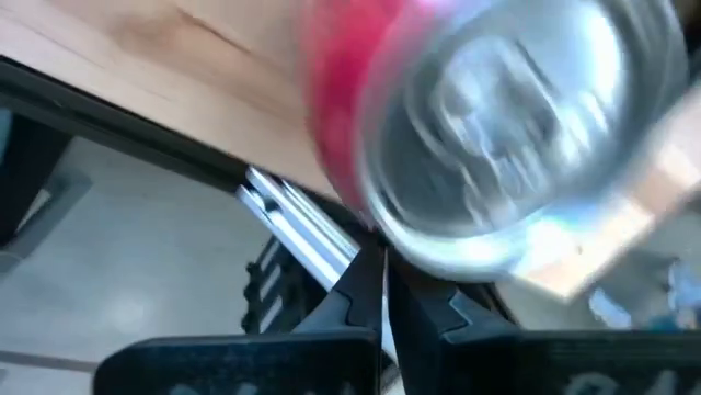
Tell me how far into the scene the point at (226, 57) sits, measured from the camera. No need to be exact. ~15 centimeters
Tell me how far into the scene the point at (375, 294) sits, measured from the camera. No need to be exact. ~7 centimeters
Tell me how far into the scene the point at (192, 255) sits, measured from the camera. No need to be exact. ~80 centimeters
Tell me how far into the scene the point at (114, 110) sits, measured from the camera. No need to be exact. ~16 centimeters
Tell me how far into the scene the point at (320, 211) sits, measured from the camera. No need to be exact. ~19 centimeters
